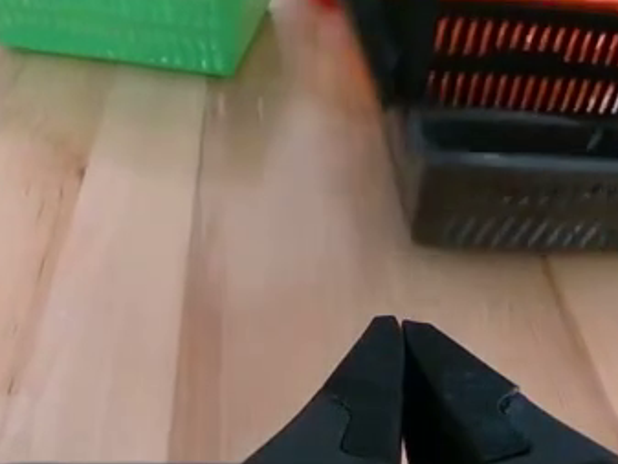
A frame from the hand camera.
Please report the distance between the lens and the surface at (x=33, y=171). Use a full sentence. The distance between the lens and the surface at (x=33, y=171) is 25.0 centimeters.
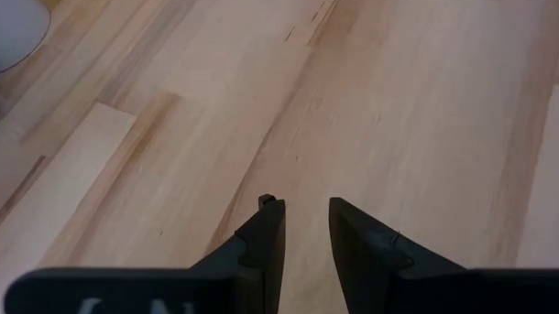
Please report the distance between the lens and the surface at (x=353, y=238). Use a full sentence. The distance between the lens and the surface at (x=353, y=238) is 8.0 centimeters.
